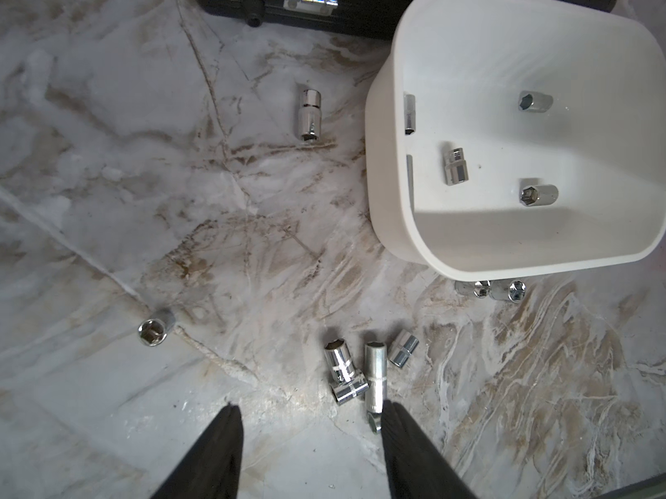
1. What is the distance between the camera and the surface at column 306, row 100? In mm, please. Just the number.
197
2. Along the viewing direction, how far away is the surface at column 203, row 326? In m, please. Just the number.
0.184
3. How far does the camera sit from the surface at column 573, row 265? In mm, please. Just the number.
205
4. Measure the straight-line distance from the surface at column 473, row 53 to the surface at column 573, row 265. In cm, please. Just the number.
16.1
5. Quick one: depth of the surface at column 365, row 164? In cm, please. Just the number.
22.6
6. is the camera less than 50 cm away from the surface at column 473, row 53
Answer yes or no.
Yes
